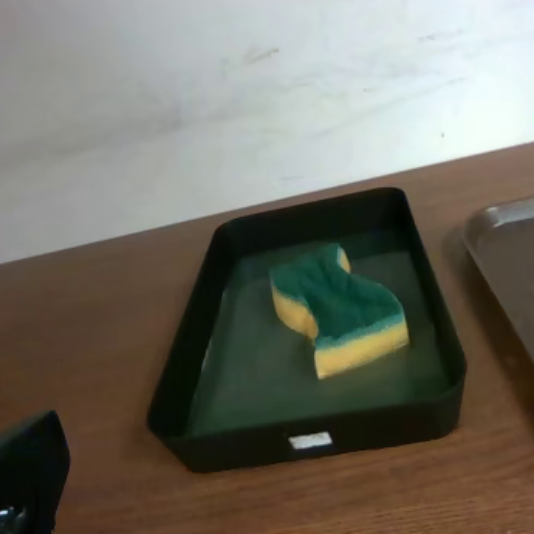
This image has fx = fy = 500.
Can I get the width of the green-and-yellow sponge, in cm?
7.9
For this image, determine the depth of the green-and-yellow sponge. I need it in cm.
35.8
